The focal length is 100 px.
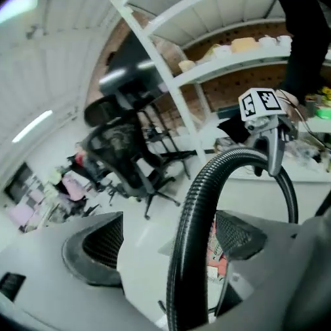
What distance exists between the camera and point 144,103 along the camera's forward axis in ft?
3.435

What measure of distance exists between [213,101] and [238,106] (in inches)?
18.32

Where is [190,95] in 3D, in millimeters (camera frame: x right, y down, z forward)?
(316, -904, 1103)

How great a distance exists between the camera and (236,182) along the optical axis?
89.9cm

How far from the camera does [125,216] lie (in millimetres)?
1307

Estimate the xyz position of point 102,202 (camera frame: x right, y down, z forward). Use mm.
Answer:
(-1366, 810, 1892)

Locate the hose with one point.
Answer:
[191,246]

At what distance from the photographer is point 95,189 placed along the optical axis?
1.481 meters

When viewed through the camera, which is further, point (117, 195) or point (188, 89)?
point (117, 195)

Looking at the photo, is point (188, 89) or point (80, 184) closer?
point (188, 89)

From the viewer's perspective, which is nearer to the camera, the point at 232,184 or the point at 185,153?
the point at 232,184

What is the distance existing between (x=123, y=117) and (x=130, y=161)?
0.343 m

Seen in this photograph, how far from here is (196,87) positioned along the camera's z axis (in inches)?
36.24

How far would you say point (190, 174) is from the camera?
1.346m

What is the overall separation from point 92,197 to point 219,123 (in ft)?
10.187

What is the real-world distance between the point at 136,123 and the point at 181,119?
2.878 ft

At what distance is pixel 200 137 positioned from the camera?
2.469ft

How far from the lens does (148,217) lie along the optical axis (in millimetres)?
1069
